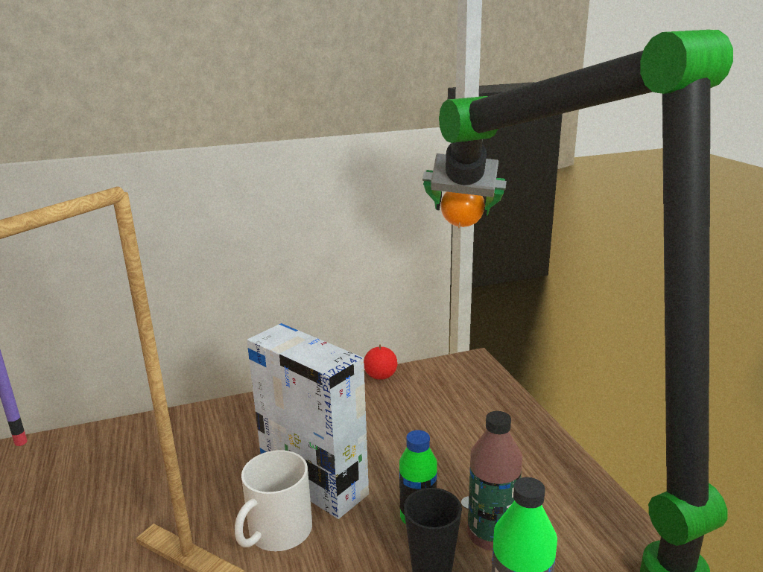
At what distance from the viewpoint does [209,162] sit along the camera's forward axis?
1196 millimetres

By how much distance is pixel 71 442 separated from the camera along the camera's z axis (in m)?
1.053

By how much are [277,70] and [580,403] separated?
243.3 cm

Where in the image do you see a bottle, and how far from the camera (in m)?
(524, 532), 0.635 m

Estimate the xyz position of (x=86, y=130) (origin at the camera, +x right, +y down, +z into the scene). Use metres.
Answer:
(-1.394, -0.733, 3.051)

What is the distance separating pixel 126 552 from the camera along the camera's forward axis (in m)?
0.837

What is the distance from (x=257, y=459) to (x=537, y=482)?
388 millimetres

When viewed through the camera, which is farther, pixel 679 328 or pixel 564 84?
pixel 564 84

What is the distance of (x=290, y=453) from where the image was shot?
0.867 metres

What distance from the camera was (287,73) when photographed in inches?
144.36

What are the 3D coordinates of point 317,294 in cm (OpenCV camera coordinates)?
(-13.5, 1.8, 136.7)

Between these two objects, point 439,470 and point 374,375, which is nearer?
point 439,470

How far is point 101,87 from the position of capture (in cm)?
304.1

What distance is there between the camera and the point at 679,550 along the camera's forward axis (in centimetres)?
72.9

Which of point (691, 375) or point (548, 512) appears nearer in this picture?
point (691, 375)

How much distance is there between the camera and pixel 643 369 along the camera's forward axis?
2.611 m

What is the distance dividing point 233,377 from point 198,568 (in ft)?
2.003

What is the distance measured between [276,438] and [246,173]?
53.8 centimetres
